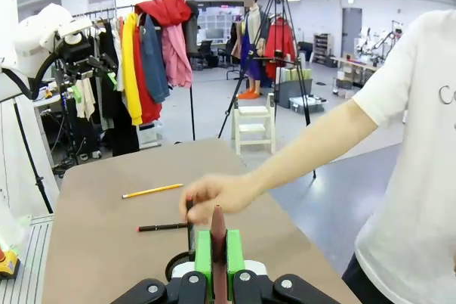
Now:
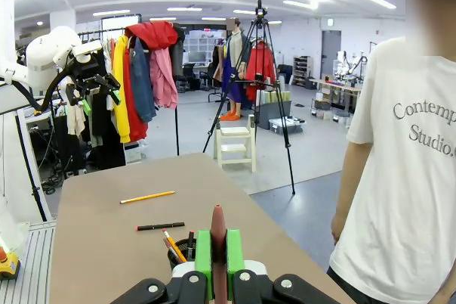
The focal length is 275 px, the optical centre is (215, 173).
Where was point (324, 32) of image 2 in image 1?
[344, 9]
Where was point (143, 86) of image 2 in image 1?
[154, 65]
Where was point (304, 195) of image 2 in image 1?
[325, 179]
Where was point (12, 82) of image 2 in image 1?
[2, 69]
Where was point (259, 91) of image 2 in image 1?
[279, 68]
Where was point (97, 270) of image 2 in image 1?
[92, 278]
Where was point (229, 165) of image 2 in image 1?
[247, 147]
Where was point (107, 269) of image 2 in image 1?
[103, 278]
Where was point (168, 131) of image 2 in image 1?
[185, 110]
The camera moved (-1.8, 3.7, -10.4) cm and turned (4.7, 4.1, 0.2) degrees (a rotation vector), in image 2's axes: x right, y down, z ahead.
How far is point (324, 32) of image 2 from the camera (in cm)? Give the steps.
In image 1: (344, 9)
Lens distortion: too large to triangulate
Depth: about 578.8 cm
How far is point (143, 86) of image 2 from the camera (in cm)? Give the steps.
In image 1: (154, 65)
Lens distortion: too large to triangulate
Depth: about 192.6 cm
